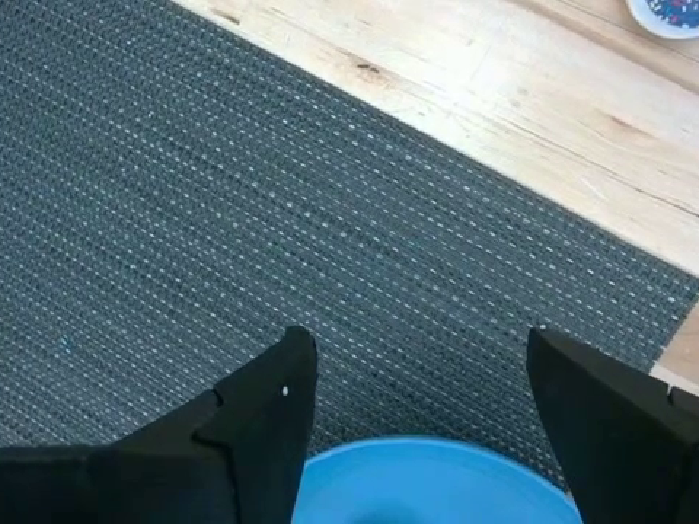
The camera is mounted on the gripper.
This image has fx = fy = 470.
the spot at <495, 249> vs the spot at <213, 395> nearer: The spot at <213, 395>
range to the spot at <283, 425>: 8 cm
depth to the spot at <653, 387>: 7 cm
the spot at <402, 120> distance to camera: 22 cm
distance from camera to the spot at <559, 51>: 21 cm
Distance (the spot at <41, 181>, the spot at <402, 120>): 20 cm
